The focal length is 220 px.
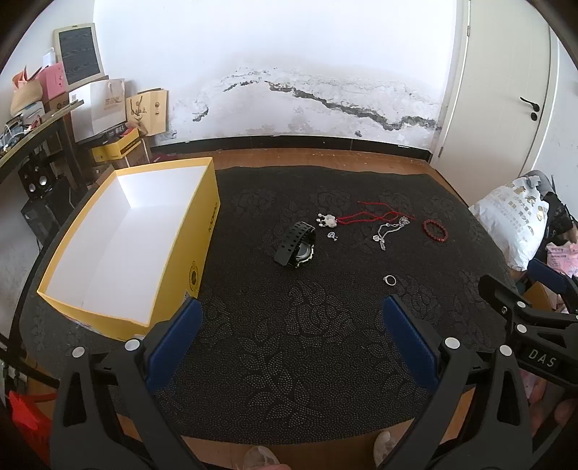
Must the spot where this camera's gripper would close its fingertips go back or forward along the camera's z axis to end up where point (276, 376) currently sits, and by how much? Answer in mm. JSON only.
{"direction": "forward", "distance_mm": 97}

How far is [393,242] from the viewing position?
389 mm

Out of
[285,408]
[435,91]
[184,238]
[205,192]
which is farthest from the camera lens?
[435,91]

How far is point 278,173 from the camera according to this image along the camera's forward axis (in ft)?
1.755

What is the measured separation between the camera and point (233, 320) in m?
0.278

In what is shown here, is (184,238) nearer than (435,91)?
Yes

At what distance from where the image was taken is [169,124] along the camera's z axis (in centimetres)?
140.5

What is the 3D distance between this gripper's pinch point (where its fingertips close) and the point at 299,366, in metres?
0.168

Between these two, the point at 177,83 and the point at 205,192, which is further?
the point at 177,83

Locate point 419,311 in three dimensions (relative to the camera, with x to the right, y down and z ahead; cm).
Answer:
(20.3, 12.1, 28.9)

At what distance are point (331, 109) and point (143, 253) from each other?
1.590m

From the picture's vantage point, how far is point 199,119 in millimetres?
1420

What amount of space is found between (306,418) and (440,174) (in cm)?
207.2

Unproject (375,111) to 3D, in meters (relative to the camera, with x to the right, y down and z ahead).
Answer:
(0.676, -0.970, 1.459)

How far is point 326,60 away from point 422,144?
1132mm

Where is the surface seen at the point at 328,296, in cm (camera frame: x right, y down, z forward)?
(5.6, 9.1, 31.1)

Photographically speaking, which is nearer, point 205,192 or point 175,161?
point 205,192

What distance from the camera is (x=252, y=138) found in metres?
1.582

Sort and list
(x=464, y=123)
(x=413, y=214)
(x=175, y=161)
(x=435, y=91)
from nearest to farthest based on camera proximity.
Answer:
(x=175, y=161)
(x=413, y=214)
(x=464, y=123)
(x=435, y=91)

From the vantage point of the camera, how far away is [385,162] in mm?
1622

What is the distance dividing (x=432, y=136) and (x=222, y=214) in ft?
6.702

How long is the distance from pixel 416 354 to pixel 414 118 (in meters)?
2.017

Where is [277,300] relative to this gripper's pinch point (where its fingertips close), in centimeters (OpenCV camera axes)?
(-1.6, 5.9, 17.2)

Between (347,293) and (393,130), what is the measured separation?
176.6 centimetres

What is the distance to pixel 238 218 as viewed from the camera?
0.417 metres

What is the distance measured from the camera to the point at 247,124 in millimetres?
1505

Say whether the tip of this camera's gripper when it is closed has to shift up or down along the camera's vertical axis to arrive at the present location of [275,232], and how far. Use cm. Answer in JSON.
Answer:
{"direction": "up", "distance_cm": 3.8}
